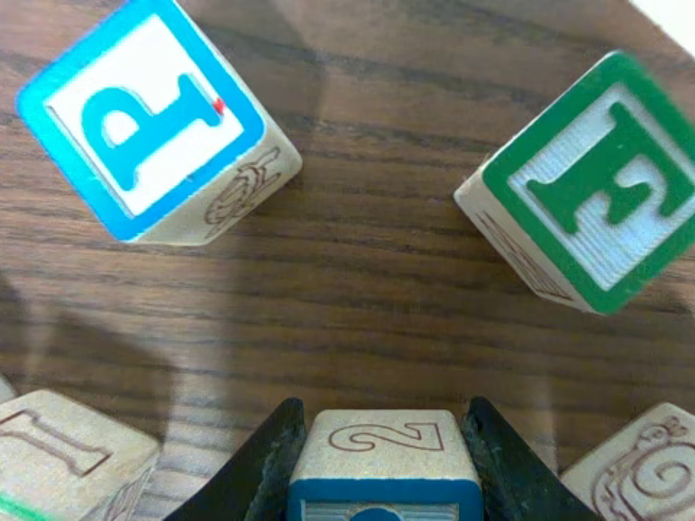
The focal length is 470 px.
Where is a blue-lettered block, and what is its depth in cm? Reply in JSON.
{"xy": [384, 465], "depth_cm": 7.1}
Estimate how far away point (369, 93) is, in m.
0.101
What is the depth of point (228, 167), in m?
0.072
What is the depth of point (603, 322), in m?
0.101
